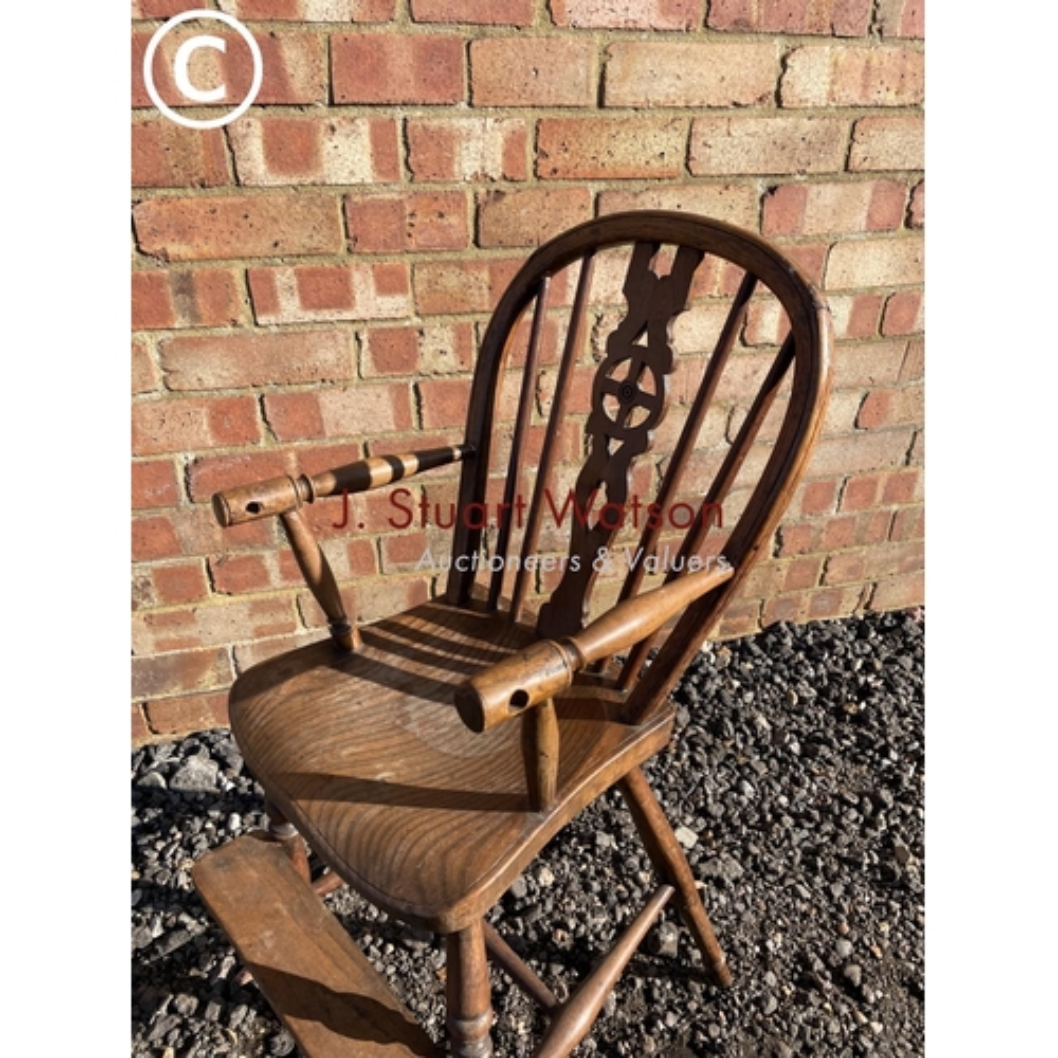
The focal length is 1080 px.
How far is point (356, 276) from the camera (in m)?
1.131
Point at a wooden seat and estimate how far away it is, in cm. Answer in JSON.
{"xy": [417, 760], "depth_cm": 89.5}
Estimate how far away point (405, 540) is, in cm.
129.7
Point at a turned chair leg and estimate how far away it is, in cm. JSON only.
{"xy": [673, 870], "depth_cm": 99.4}
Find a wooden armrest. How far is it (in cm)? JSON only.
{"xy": [576, 650], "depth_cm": 72.0}
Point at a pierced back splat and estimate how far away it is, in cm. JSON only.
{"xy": [618, 422], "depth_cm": 92.5}
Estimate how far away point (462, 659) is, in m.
1.002
